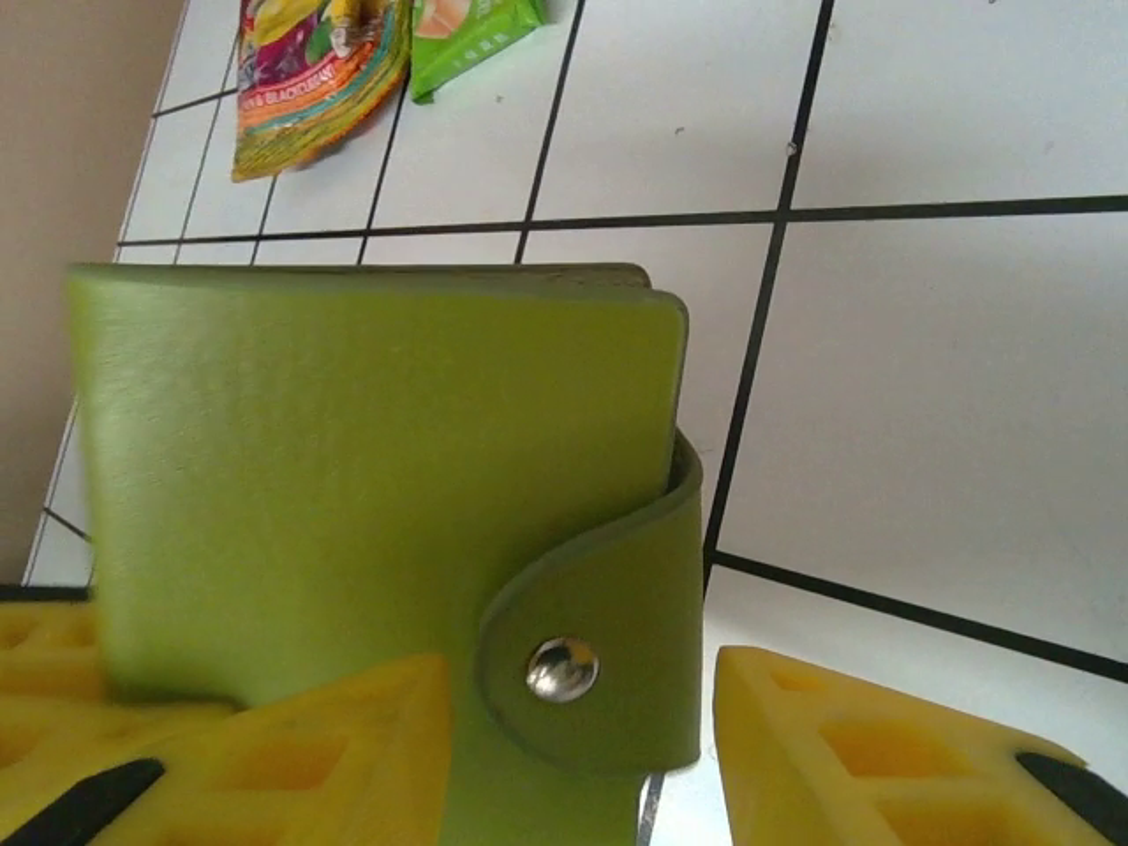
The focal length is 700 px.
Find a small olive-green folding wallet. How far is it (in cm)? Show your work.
Pixel: (355, 471)
Endpoints: (96, 556), (698, 556)
Apparent span = 698 - 96 = 602 px
Actual span ≈ 8.0 cm
Distance from the camera = focal length * actual span / apparent span = 700 * 8.0 / 602 = 9.3 cm
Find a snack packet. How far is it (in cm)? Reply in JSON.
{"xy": [319, 60], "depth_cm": 30.4}
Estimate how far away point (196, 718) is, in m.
0.092
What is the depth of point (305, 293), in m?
0.083
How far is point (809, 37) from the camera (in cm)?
20.6
